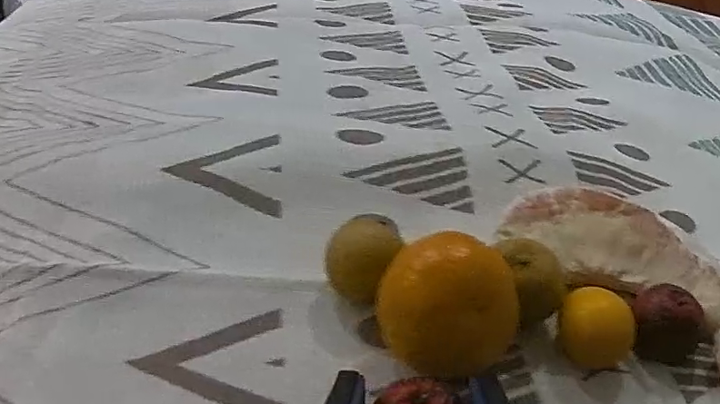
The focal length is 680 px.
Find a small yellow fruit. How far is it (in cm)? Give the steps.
Position in the image: (596, 320)
Edge pixels: (596, 288), (596, 369)
Size in the image = 369 − 288 = 81 px
Actual size ≈ 2.4 cm
Distance from the camera = focal length × actual size / size in the image = 680 × 2.4 / 81 = 20.1 cm
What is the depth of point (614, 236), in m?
0.227
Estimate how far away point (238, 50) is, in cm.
33.1
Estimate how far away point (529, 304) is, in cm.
19.4
